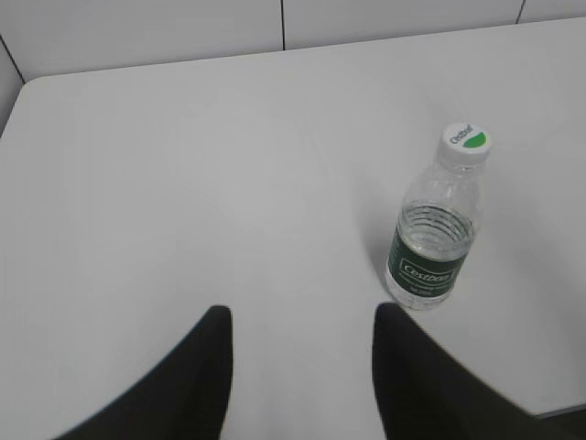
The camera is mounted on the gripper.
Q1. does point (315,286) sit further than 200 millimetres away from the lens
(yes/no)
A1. yes

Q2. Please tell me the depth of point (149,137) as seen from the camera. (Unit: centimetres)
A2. about 55.6 centimetres

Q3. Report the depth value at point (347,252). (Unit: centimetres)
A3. about 42.9 centimetres

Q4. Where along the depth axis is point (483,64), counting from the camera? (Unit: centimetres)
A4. about 65.9 centimetres

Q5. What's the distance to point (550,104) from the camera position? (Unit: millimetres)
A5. about 590 millimetres

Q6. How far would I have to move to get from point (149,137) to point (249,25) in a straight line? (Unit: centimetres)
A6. about 23.8 centimetres

